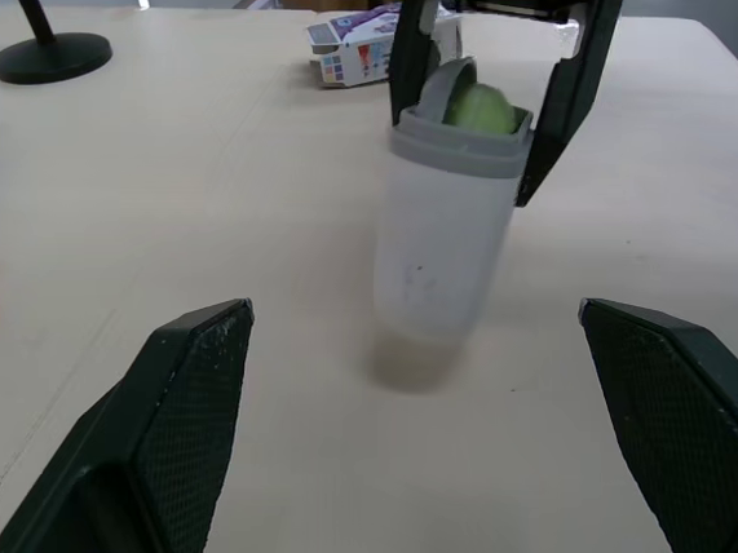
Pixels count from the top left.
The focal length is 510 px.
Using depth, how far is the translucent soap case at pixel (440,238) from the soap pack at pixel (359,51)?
Roughly 28.1 centimeters.

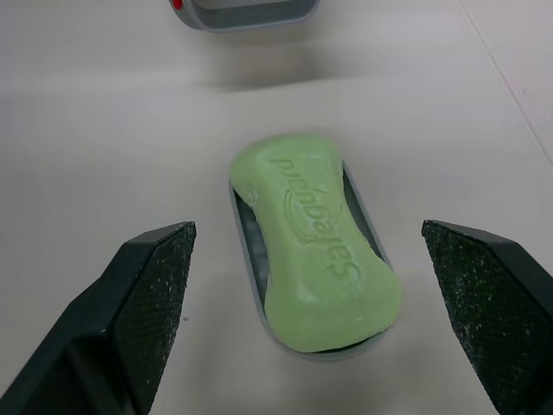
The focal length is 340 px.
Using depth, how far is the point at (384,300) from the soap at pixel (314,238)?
Roughly 3.1 centimeters.

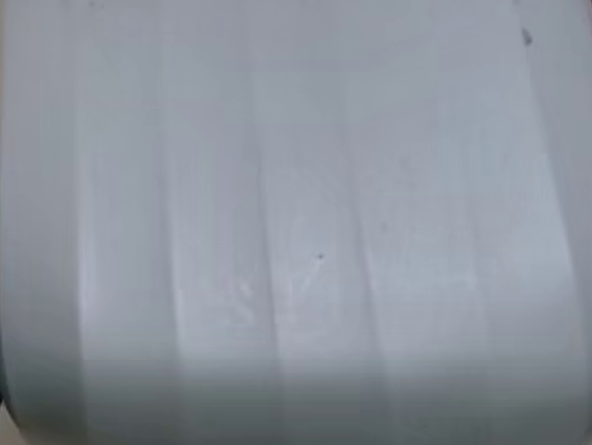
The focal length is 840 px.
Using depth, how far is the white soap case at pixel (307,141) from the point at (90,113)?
Roughly 1.9 centimeters.

